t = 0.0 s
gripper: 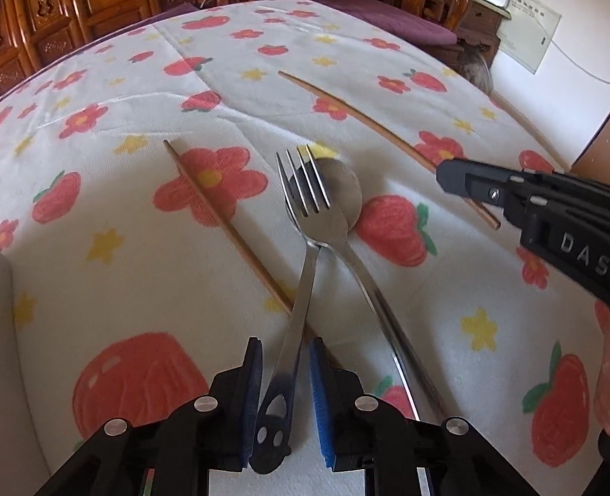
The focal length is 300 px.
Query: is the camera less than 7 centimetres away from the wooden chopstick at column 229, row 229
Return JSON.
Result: {"answer": false}
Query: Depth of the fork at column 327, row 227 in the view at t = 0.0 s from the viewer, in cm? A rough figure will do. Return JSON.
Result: {"answer_cm": 16}
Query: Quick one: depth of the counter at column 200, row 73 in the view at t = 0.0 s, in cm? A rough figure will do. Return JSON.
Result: {"answer_cm": 25}
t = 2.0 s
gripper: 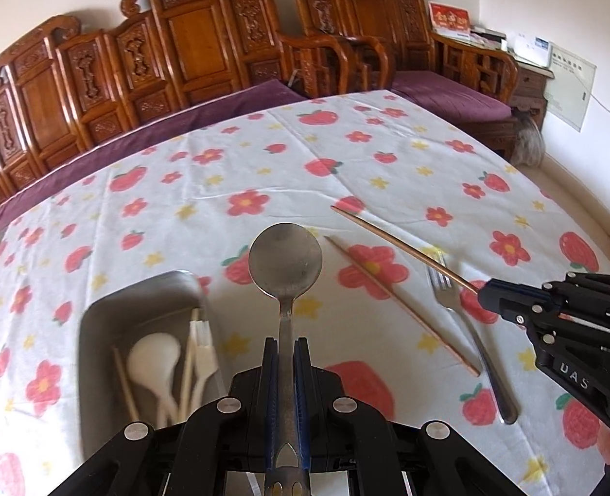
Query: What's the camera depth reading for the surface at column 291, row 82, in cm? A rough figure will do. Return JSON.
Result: {"answer_cm": 103}
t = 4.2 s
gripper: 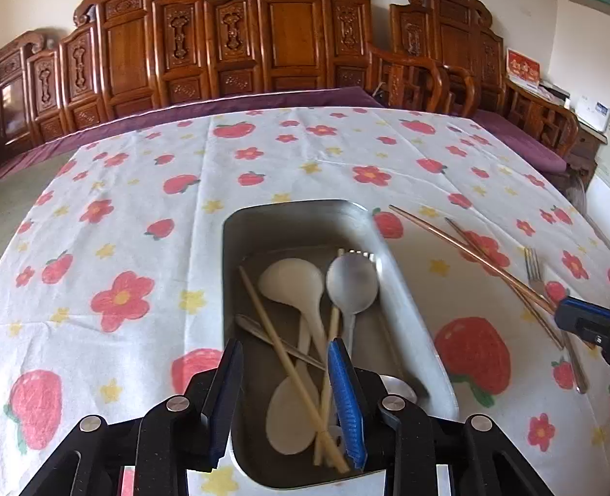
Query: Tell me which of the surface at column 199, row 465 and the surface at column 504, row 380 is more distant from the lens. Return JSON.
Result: {"answer": "surface at column 504, row 380"}
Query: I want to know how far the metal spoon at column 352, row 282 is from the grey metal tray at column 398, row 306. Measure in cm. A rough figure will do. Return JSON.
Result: {"answer_cm": 4}
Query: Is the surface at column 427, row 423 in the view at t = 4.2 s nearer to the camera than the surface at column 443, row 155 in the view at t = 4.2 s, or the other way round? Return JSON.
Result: {"answer": "surface at column 427, row 423 in the view at t = 4.2 s"}
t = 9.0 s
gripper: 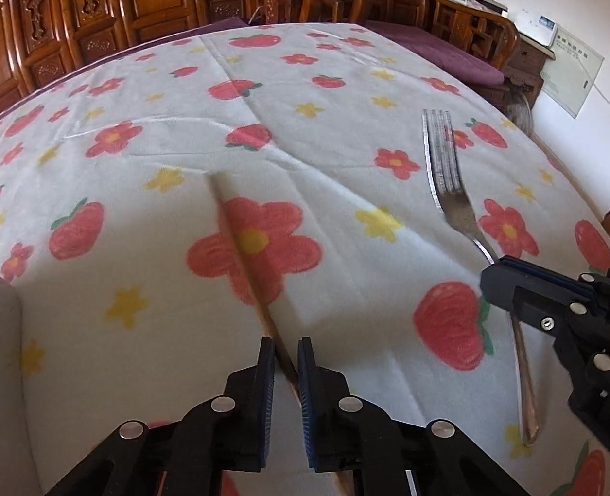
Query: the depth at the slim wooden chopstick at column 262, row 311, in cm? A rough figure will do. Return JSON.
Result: {"answer_cm": 14}
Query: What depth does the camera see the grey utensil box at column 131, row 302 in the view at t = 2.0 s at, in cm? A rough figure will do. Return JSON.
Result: {"answer_cm": 24}
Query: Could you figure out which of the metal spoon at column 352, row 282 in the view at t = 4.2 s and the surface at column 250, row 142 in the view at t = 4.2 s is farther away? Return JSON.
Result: {"answer": "surface at column 250, row 142 in the view at t = 4.2 s"}
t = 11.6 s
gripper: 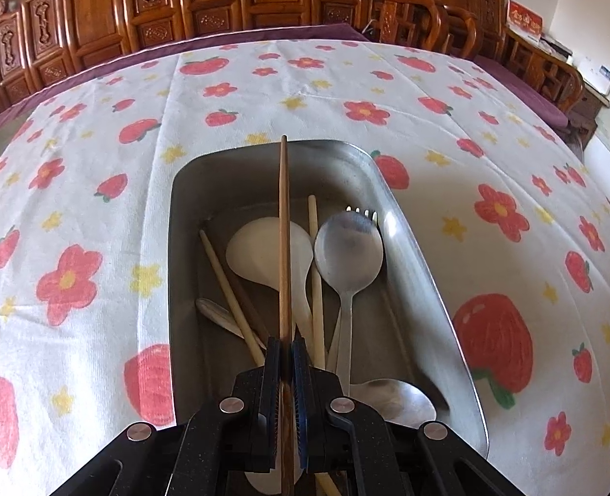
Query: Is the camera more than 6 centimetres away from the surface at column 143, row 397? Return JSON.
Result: {"answer": true}
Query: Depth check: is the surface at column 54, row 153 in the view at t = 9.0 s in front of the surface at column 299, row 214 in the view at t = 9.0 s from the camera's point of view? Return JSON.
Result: {"answer": false}
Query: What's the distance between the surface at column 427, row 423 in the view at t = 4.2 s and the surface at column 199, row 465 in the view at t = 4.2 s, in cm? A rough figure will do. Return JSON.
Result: {"answer_cm": 6}
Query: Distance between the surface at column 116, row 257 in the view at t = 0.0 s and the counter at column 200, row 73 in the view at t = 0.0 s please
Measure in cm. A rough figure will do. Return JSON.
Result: {"answer_cm": 21}
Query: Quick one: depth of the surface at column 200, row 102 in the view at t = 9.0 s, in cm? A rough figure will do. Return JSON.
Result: {"answer_cm": 25}
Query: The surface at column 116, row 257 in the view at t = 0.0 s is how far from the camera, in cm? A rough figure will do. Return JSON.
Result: {"answer_cm": 14}
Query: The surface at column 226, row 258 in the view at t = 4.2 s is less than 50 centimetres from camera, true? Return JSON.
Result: {"answer": true}
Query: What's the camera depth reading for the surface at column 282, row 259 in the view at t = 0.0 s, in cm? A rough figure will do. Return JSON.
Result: {"answer_cm": 15}
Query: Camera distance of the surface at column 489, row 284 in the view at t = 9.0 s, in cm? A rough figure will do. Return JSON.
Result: {"answer_cm": 11}
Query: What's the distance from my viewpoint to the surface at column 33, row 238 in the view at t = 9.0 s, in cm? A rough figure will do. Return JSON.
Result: {"answer_cm": 15}
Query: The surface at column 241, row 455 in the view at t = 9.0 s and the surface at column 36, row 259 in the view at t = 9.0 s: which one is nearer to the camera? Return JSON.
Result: {"answer": "surface at column 241, row 455 in the view at t = 9.0 s"}
